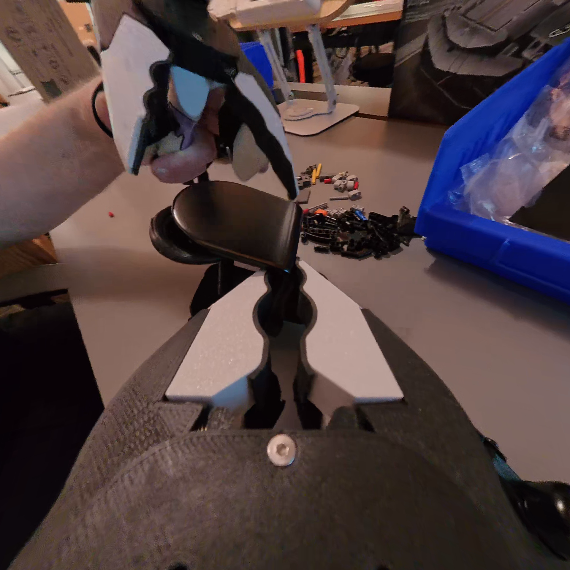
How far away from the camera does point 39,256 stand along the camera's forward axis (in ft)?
2.35

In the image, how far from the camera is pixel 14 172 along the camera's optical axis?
240 millimetres

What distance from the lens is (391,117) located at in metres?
0.46

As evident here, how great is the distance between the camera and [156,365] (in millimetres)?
71

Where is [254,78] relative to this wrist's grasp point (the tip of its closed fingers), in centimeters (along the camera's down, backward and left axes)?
(-14.7, -3.5, 2.4)

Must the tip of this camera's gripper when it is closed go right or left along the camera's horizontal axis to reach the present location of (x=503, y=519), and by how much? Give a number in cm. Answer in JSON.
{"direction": "right", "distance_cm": 3.9}

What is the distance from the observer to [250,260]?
117 millimetres

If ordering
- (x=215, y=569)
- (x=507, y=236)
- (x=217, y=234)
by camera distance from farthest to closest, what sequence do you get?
(x=507, y=236) > (x=217, y=234) > (x=215, y=569)

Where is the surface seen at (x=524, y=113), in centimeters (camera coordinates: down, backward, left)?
(-18.2, -25.3, -25.4)

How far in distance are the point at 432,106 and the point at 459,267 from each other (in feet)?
1.16

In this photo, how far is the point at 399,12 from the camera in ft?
4.18

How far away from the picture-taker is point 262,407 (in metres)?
0.17

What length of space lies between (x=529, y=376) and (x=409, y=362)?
5.97 inches

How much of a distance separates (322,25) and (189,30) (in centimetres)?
207.1

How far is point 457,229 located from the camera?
0.19m

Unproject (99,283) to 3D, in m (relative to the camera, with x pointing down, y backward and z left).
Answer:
(-0.001, -0.289, 0.224)

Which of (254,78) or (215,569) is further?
(254,78)

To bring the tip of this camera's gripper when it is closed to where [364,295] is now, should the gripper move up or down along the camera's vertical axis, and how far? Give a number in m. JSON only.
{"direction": "down", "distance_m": 0.024}

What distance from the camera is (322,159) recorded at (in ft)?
1.31

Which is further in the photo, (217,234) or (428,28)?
(428,28)

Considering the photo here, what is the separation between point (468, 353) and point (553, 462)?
0.211 ft

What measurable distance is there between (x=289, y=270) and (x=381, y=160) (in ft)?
1.11

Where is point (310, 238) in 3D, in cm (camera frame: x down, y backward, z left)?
(-5.3, -27.4, -2.9)

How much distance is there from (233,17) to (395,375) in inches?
28.54

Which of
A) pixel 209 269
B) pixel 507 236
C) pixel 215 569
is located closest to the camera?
pixel 215 569

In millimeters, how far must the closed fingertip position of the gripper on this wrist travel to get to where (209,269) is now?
108
